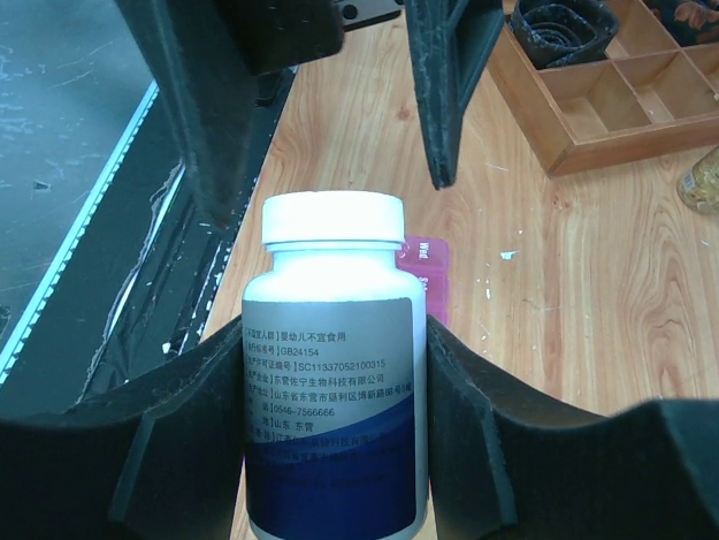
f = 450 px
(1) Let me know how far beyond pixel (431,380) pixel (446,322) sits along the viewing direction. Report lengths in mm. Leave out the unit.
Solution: 238
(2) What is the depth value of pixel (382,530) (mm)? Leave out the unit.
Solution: 103
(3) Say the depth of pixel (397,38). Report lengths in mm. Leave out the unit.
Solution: 488
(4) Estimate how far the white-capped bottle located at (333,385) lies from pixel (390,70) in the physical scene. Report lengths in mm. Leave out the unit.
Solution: 436
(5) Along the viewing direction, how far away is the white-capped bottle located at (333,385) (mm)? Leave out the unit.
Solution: 99
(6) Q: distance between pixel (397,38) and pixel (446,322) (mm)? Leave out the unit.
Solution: 327
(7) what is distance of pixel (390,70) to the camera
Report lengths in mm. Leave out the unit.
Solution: 466
